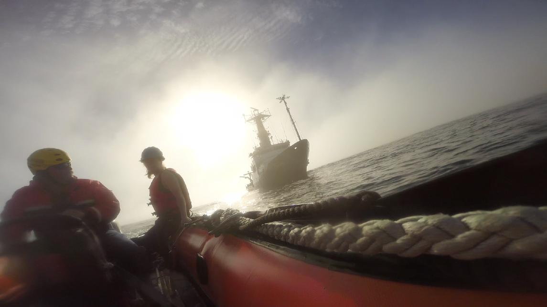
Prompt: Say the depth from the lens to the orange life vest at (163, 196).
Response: 2.64 m

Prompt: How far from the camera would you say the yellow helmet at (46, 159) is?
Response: 1.75 m

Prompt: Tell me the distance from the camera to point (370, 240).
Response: 0.86 m

